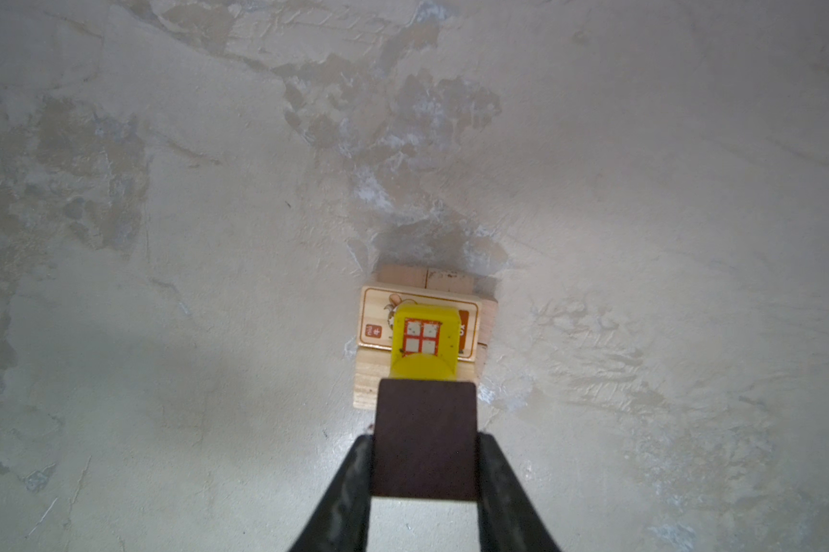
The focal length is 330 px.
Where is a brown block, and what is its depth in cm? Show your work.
Pixel: (425, 439)
Endpoints: (373, 437), (476, 442)
Apparent size = √((476 − 373)² + (442 − 437)²) = 103 px
True size ≈ 2.9 cm
Distance = focal length × true size ÷ apparent size = 330 × 2.9 ÷ 103 = 9.3 cm
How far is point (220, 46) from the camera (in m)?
0.19
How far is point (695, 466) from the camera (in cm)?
20.7
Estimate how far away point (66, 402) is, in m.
0.22
